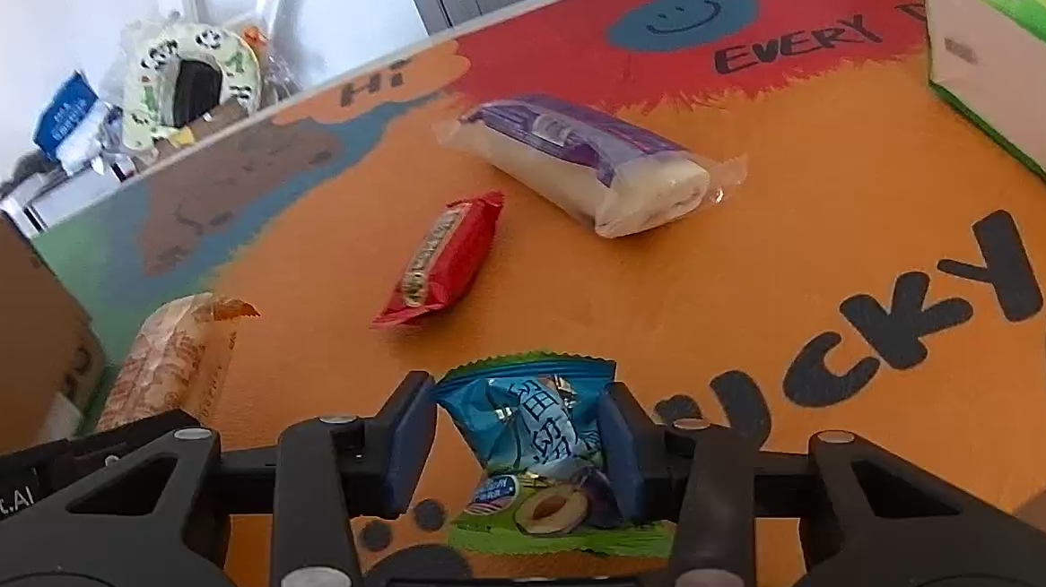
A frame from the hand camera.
Is the red bar narrow enough relative to a 0.01m gripper opening? Write 1 for yes and 0 for no. 0
what move in the camera's directions, left/right, up/down and forward/back, gets the blue plum candy bag located at (538, 448) to where the red bar located at (444, 259) is? I need it in meters. Count left and down and forward as positive. (0.030, -0.032, 0.118)
The roll is fixed. To meet it, should the blue plum candy bag located at (538, 448) go farther from the camera or closer to the camera? Reply with one of those two words. farther
